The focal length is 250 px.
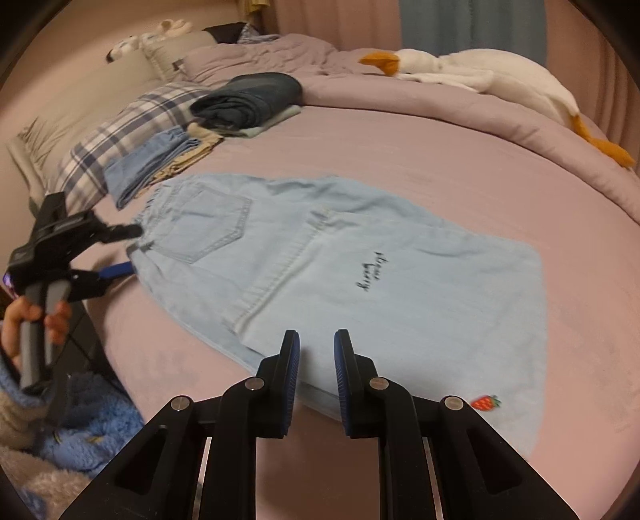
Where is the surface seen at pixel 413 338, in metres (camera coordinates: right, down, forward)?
(0.059, 0.041, 0.143)

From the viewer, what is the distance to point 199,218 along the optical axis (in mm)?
260

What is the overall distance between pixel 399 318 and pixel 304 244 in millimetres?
100

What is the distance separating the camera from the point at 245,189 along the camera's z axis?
0.896ft

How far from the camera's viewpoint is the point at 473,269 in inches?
6.61

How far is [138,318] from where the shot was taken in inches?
7.51

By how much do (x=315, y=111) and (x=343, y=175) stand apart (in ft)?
1.204

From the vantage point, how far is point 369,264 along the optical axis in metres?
0.186

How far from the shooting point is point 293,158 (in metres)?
0.356

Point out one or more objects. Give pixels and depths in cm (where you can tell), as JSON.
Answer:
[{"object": "pink bed sheet", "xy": [440, 147], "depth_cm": 34.5}, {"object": "plaid pillow", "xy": [119, 132]}, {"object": "white goose plush", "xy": [480, 72]}, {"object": "bunched quilt", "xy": [279, 52]}]

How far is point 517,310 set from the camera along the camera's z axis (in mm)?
138

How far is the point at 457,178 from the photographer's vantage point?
0.280 metres

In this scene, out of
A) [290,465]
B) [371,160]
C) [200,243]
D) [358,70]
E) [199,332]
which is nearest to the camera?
[290,465]

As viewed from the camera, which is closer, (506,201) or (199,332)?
(199,332)

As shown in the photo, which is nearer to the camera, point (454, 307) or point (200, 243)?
point (454, 307)

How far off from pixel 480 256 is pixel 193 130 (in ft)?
1.938

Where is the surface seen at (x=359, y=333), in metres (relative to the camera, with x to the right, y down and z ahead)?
(0.025, 0.038, 0.152)

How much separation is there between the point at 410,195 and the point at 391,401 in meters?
0.245
